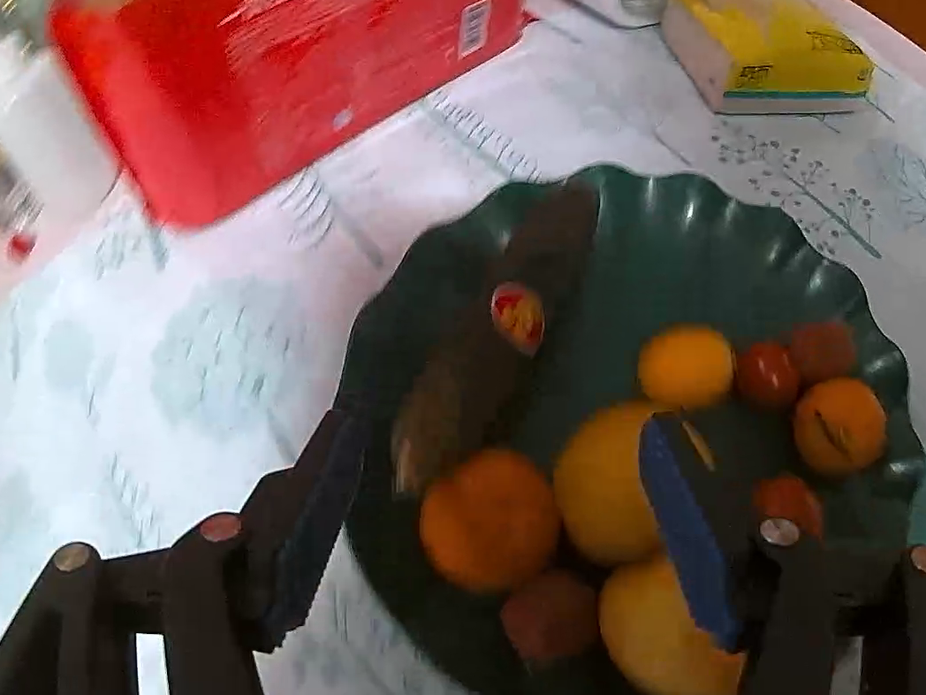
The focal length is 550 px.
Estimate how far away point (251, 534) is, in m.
0.073
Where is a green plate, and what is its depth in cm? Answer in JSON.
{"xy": [680, 254], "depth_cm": 24.5}
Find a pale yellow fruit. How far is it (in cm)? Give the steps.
Position in the image: (685, 365)
Edge pixels: (686, 324), (686, 408)
Apparent size = 408 − 324 = 84 px
Actual size ≈ 3.1 cm
Distance = focal length × actual size ÷ apparent size = 550 × 3.1 ÷ 84 = 20.3 cm
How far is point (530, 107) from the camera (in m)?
0.320
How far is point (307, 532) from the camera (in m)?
0.079
